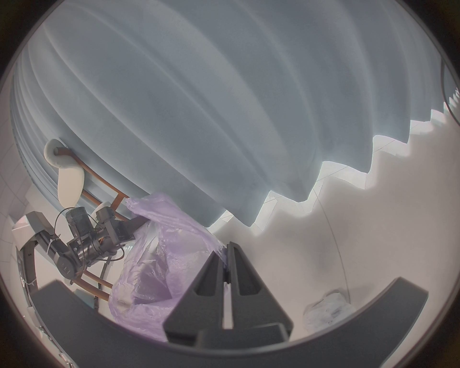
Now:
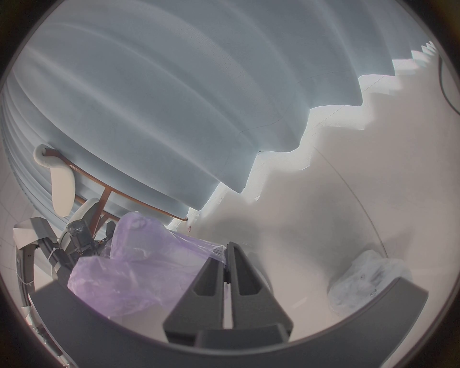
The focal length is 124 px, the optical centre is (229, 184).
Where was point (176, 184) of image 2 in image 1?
[190, 205]
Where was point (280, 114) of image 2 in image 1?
[297, 177]
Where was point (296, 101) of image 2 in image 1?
[313, 161]
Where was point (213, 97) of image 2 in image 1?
[242, 144]
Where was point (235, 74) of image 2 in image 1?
[270, 139]
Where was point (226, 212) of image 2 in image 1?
[232, 235]
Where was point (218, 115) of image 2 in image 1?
[242, 158]
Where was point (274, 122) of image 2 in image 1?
[290, 180]
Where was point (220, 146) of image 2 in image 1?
[239, 186]
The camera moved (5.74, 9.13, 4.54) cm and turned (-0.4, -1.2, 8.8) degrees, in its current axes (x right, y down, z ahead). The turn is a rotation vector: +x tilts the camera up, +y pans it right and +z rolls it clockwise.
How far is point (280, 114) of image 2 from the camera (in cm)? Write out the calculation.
Match in image 1: (297, 177)
Lens distortion: too large to triangulate
Depth by eye ≈ 20.8 cm
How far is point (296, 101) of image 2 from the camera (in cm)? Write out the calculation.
Match in image 1: (313, 161)
Lens distortion: too large to triangulate
Depth by eye ≈ 22.5 cm
